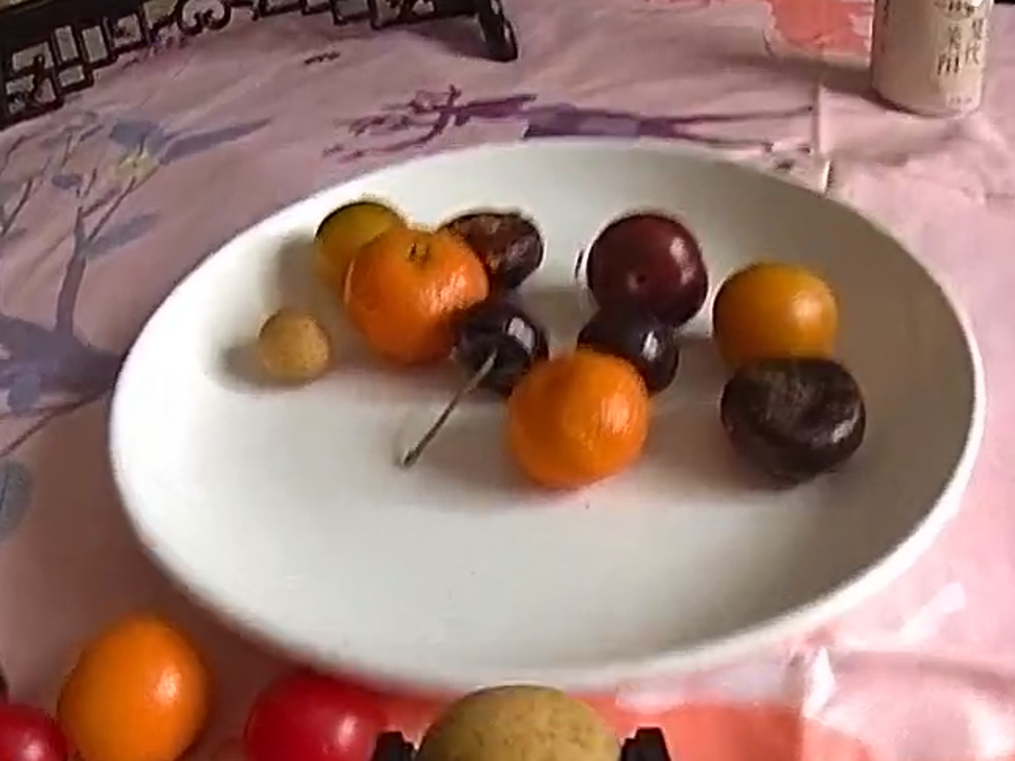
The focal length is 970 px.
> what's the real distance the white oval plate at (440,579) to the red tomato at (308,736)
Round it. Reply in plain English.
Best guess: 6 centimetres.
> Am I right that the dark plum at (796,418) is wider than 7 centimetres?
no
> Is the dark plum at (796,418) or the red tomato at (308,736) the nearer one? Reply in plain English.
Looks like the red tomato.
> What's the camera's distance to the white oval plate at (440,579)? Round it. Reply in plain English.
Maybe 25 centimetres.
